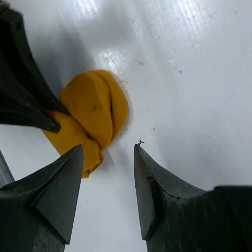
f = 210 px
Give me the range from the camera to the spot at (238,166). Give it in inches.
8.7

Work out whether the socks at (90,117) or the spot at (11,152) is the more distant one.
spot at (11,152)

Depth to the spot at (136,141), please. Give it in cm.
24.5

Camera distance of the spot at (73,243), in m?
0.312

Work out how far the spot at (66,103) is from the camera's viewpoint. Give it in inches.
9.6

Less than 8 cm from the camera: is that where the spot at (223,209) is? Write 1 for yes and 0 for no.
1

